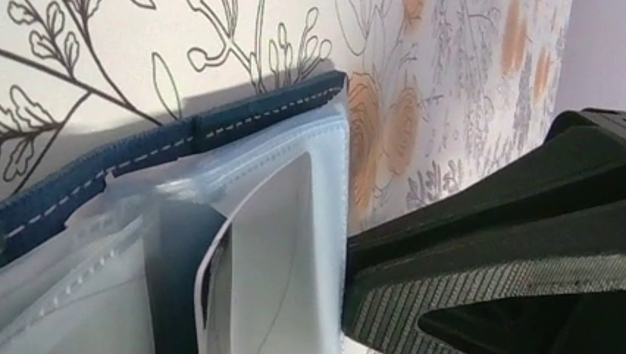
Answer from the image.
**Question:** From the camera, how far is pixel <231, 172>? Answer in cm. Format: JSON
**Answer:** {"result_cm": 9.8}

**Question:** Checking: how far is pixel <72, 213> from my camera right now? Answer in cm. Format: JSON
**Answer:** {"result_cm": 7.4}

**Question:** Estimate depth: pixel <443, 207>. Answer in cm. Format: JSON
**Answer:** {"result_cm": 15.2}

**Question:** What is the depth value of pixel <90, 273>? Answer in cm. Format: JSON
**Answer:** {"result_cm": 7.4}

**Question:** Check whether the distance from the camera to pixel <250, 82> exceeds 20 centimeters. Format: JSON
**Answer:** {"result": false}

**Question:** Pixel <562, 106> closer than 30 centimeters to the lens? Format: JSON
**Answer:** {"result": false}

